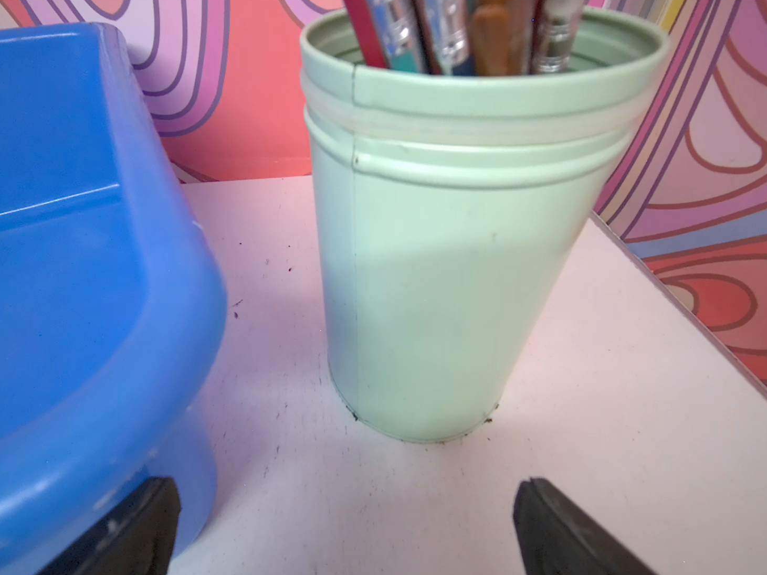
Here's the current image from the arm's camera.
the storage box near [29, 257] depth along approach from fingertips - 20.8 cm.
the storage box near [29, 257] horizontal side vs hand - Left.
